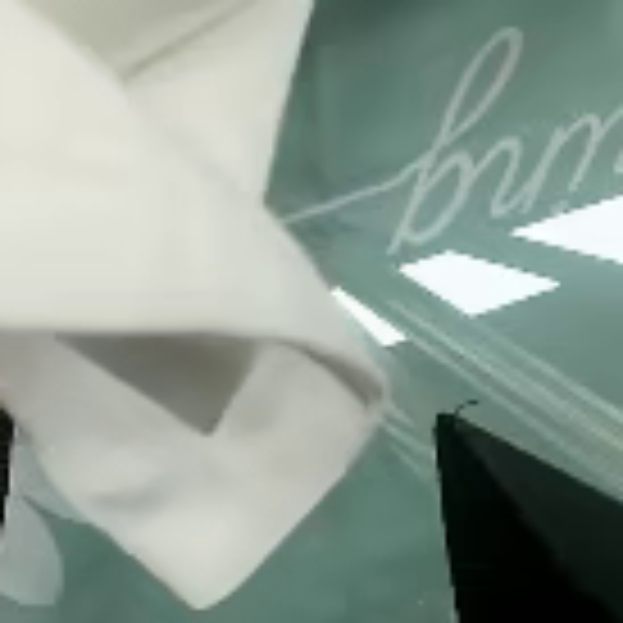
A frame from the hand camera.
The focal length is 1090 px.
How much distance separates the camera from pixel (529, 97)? 207 millimeters.
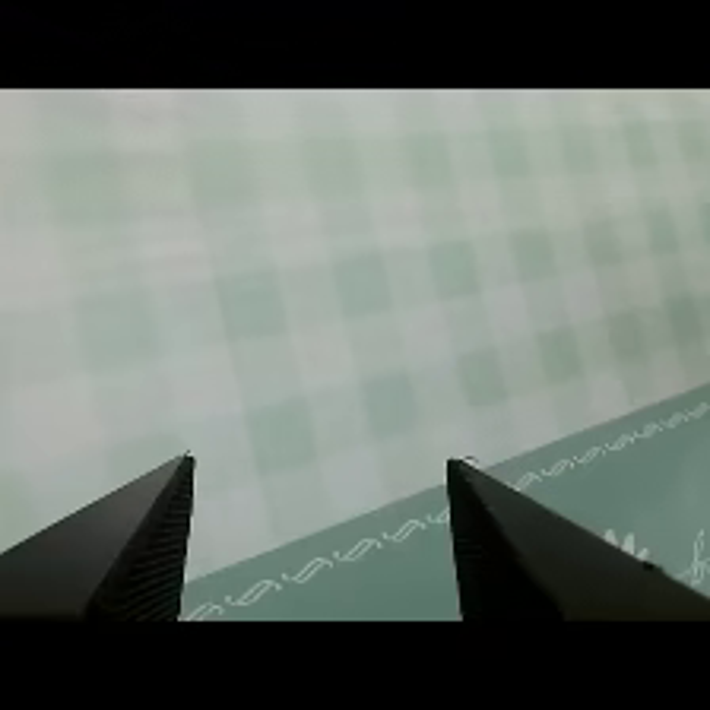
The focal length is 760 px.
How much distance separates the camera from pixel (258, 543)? 415 millimeters.
